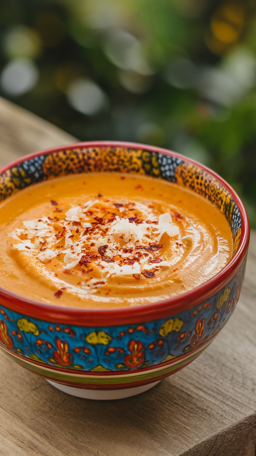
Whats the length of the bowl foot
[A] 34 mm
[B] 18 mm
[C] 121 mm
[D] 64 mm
D
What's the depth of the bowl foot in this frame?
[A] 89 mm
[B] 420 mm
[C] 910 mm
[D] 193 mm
B
